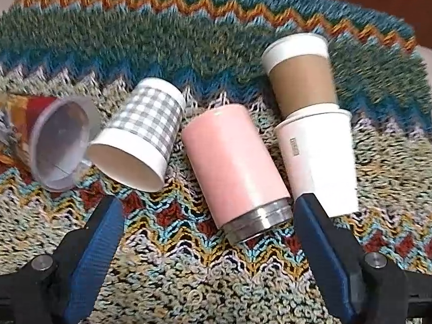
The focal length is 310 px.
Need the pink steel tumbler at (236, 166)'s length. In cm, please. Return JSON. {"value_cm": 10.3}
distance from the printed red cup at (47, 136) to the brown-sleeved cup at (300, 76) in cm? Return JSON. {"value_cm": 22.7}
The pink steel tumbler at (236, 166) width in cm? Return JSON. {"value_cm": 6.0}
